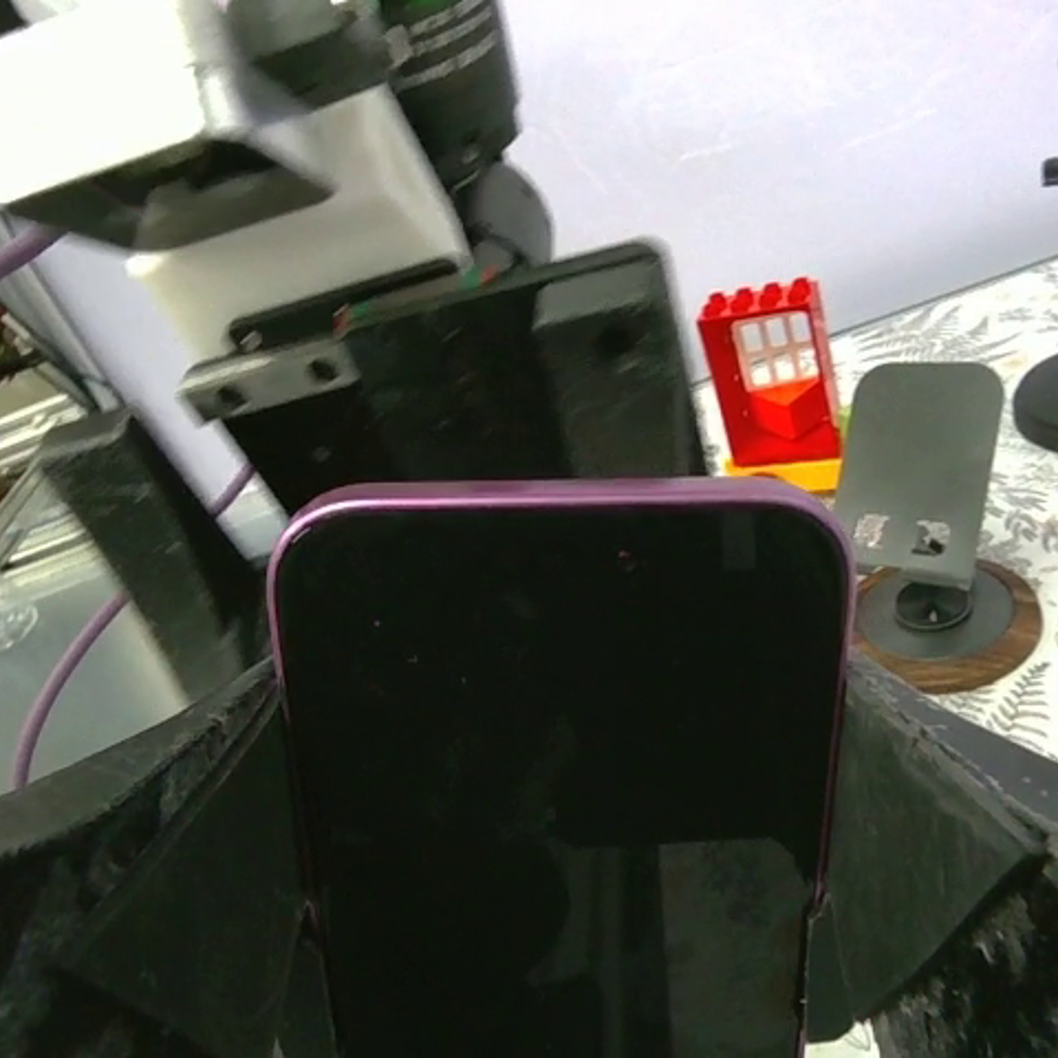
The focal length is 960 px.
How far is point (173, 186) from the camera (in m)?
0.14
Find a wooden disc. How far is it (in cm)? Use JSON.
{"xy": [1012, 649], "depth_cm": 42.7}
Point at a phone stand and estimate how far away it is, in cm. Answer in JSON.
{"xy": [948, 616], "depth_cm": 44.5}
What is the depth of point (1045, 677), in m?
0.41
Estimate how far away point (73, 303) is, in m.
0.76
